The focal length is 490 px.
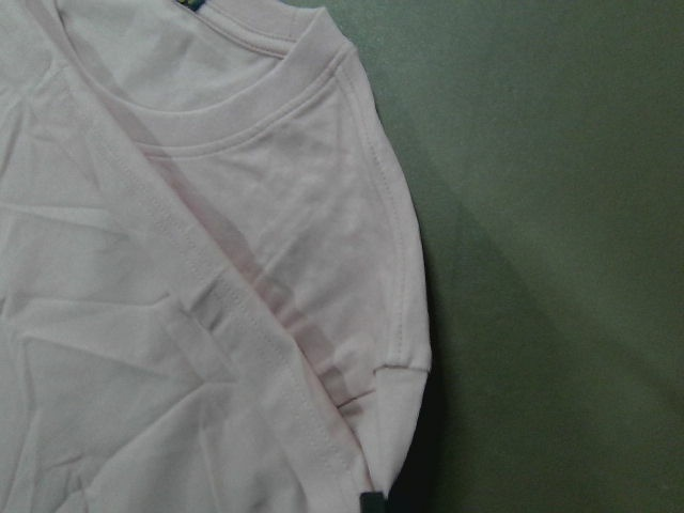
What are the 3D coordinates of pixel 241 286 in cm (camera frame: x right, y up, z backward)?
(-4.2, -1.3, -20.1)

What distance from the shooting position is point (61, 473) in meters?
0.214

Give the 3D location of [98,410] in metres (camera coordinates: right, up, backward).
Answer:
(-0.106, -0.067, -0.213)

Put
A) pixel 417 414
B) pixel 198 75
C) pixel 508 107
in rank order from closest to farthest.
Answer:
pixel 417 414, pixel 508 107, pixel 198 75

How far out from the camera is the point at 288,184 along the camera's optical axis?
0.681ft

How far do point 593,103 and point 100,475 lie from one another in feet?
0.824

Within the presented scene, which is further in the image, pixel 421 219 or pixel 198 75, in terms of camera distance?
pixel 198 75

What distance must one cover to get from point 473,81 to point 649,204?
8.0 centimetres

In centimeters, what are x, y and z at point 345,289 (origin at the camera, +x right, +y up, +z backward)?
(0.1, -1.4, -19.9)

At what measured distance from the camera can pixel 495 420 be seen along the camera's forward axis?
18.4cm

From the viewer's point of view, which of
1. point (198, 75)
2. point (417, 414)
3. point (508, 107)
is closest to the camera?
point (417, 414)

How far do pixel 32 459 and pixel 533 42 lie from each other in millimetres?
276

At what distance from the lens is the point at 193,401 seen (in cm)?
20.5

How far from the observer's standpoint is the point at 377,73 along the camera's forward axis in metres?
0.206

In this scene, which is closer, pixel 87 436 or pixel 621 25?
pixel 621 25

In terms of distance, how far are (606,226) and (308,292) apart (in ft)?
0.382

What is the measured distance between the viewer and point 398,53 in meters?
0.205

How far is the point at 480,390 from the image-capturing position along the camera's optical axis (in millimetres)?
186

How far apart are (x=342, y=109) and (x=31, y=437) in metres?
0.198

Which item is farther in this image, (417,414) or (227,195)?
(227,195)

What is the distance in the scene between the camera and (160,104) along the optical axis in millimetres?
223

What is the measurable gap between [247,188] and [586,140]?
0.446 feet

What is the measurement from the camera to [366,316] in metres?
0.196
